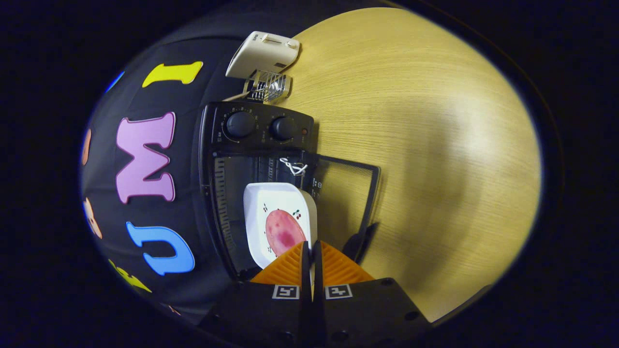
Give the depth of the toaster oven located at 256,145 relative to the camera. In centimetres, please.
19.2 centimetres
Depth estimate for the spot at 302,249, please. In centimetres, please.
12.8 centimetres
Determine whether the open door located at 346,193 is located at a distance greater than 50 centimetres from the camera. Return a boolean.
false
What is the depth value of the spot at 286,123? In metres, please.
0.199 metres
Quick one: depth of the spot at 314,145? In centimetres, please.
27.4 centimetres
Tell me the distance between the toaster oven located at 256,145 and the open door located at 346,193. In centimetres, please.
15.1 centimetres
